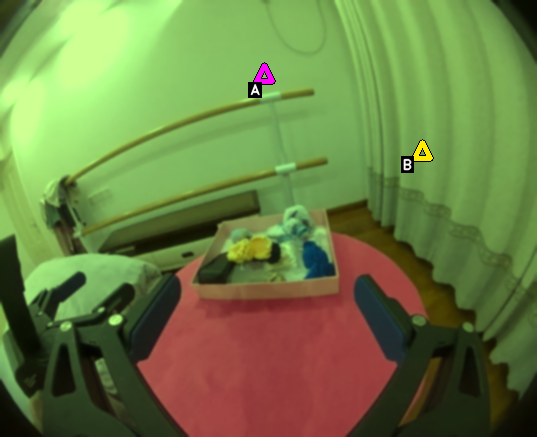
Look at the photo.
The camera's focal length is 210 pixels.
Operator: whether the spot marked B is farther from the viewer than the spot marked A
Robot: No
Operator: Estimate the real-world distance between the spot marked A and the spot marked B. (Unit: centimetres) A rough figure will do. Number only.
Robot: 115
